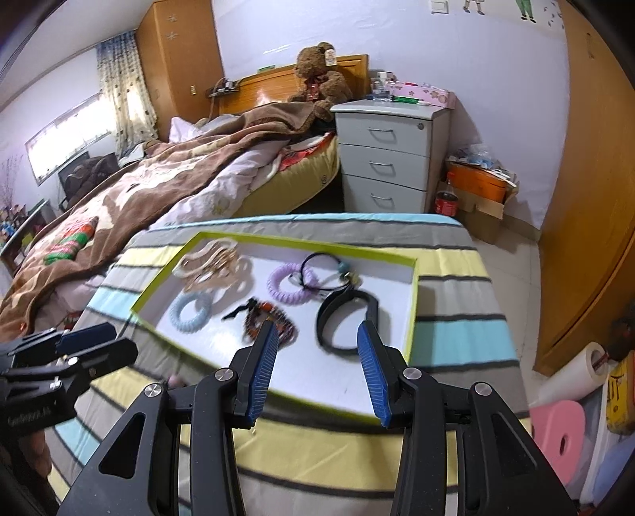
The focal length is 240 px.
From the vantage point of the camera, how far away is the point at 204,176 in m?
0.76

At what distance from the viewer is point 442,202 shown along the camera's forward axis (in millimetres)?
893

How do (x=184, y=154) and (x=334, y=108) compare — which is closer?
(x=334, y=108)

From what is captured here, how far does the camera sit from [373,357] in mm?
89

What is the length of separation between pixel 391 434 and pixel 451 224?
28.0 cm

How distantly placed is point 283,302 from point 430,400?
0.19m

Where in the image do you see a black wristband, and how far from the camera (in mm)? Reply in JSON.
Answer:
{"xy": [345, 317], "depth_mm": 219}

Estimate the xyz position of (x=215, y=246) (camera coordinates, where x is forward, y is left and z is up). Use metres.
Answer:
(0.279, 0.122, 0.025)

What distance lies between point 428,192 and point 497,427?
0.95 m

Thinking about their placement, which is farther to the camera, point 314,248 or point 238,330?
point 314,248

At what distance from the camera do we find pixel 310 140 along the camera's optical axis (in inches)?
37.39

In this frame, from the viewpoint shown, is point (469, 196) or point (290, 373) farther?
point (469, 196)

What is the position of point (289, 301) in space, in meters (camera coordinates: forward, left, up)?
(0.236, 0.026, -0.034)

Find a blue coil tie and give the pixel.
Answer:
(190, 310)

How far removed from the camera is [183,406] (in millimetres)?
63

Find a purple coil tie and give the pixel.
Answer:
(288,283)

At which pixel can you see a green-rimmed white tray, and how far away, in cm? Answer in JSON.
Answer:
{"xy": [413, 285], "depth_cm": 21.0}

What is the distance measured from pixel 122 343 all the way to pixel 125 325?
19.1 cm

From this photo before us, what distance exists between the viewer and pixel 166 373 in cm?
19.1

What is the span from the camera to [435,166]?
0.83 metres

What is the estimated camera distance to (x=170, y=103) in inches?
57.94
